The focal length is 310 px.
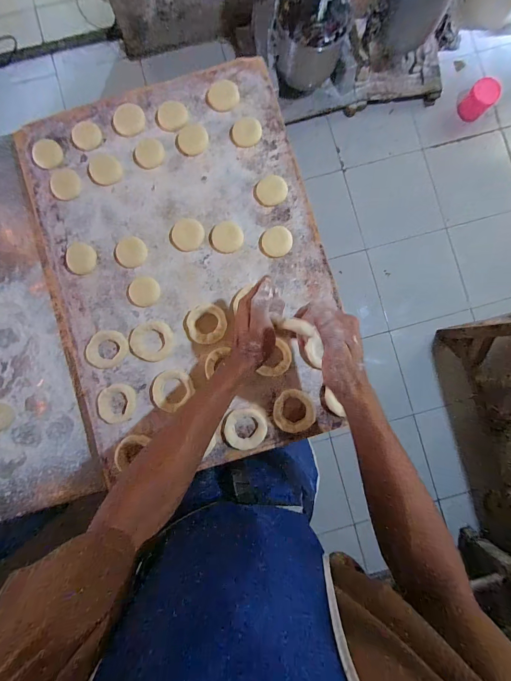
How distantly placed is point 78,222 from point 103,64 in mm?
1637

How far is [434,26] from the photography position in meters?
1.249

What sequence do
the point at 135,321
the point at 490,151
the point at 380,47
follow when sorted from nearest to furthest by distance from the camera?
the point at 135,321
the point at 380,47
the point at 490,151

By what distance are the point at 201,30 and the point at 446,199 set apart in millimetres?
1359

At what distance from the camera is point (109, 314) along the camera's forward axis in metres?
0.482

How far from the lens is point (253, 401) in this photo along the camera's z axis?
474 mm

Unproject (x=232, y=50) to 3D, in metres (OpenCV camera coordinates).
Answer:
(-0.108, -1.379, 1.467)

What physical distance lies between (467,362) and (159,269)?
133.2 cm

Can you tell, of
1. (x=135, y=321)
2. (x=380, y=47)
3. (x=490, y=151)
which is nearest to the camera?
(x=135, y=321)

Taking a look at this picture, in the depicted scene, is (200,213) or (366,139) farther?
(366,139)

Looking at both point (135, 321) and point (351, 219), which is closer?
point (135, 321)

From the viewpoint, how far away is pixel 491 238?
1.390 metres

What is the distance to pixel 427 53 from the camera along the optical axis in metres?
1.407

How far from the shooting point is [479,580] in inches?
47.60

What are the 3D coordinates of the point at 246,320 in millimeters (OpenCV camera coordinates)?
(-11, -24, 375)

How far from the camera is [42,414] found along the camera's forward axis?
1.682ft

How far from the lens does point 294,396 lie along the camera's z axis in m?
0.468

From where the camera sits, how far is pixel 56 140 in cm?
49.9

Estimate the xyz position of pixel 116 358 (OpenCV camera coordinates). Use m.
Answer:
(-0.214, 0.027, 0.476)

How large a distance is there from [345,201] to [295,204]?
3.662 feet

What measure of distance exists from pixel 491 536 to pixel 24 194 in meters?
1.950

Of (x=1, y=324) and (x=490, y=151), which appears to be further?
(x=490, y=151)

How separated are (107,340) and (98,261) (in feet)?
0.418
